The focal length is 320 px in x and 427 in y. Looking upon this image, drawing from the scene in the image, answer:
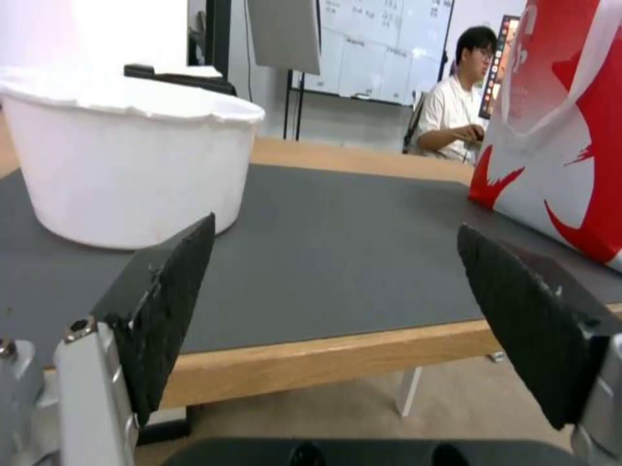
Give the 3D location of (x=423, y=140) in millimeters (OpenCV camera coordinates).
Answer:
(724, -461, 2020)

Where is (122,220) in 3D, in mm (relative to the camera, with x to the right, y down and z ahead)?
(-165, -10, 273)

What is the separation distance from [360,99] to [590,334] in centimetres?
308.8

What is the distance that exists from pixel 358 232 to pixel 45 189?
32.4cm

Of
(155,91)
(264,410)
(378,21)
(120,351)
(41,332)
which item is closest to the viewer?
(120,351)

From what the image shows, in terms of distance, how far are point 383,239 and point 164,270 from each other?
0.34m

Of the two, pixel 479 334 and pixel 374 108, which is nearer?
pixel 479 334

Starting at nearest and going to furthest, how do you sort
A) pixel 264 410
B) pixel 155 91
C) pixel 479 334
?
pixel 479 334
pixel 155 91
pixel 264 410

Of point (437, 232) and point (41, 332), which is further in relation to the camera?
point (437, 232)

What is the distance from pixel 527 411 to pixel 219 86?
5.319 feet

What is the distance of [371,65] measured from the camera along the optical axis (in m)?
2.91

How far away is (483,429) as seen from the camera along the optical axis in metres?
1.28

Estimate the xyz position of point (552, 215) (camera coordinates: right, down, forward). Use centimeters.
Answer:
(35.7, -2.3, 46.1)

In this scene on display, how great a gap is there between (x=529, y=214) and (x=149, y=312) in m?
0.57

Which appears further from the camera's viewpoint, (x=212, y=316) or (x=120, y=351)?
(x=212, y=316)

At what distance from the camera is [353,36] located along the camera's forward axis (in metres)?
2.77

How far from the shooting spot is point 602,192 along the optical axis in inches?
15.71

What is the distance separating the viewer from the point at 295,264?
1.050ft

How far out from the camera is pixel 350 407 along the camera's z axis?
1.23m

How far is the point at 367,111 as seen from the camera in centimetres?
317.5

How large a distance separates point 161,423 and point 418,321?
1.02m

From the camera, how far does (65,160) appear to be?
0.798 feet

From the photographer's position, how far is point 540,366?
0.09m
